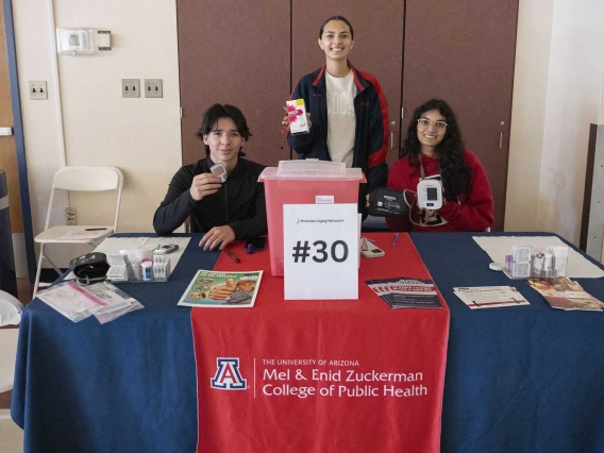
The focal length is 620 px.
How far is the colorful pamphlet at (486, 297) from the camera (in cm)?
171.5
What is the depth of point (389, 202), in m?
2.28
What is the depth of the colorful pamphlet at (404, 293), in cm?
172.5
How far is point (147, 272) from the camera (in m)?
1.84
